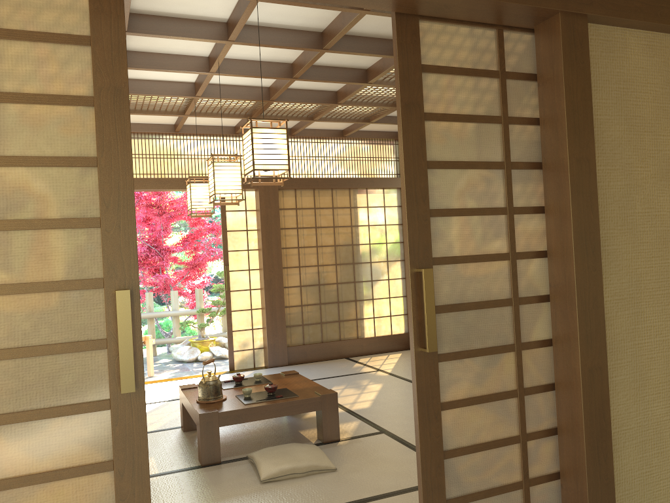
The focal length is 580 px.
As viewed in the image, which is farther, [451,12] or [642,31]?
[642,31]

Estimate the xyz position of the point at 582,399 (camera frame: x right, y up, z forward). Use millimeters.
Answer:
(934, -559, 2189)

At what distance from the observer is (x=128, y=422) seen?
1734 mm

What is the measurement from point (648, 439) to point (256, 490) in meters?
2.11

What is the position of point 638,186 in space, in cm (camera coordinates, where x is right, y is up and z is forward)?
(125, 27, 240)

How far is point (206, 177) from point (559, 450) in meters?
4.12

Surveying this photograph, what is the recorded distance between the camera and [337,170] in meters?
7.71

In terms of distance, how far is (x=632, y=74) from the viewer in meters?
2.40

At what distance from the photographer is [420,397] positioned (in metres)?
2.12

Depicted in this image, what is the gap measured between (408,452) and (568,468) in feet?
5.76

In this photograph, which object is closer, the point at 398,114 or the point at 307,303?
the point at 398,114

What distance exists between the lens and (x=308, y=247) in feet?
24.7

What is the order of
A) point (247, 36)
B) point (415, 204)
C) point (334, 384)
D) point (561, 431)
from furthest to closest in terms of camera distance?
point (334, 384)
point (247, 36)
point (561, 431)
point (415, 204)

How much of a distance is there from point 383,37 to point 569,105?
8.66ft

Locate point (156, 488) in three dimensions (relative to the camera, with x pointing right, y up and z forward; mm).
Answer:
(-1079, -1435, 3511)

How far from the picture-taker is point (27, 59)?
5.46 ft

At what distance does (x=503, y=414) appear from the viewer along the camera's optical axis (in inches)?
89.3

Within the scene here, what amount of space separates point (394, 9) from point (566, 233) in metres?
1.05

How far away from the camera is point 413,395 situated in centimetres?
213

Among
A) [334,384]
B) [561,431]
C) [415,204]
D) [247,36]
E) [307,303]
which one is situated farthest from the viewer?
[307,303]

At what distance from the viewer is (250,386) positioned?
4629 millimetres

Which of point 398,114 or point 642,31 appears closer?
point 398,114

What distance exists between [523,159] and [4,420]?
2.01m
